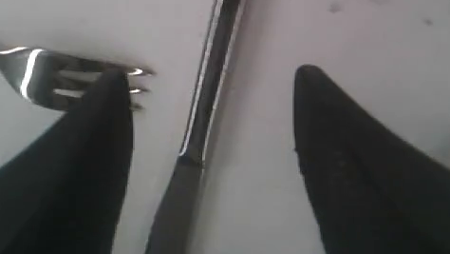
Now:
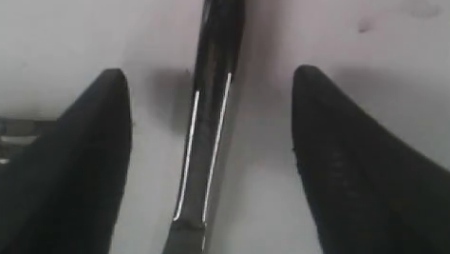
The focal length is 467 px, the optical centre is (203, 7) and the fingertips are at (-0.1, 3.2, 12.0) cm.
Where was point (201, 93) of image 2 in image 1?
[212, 55]
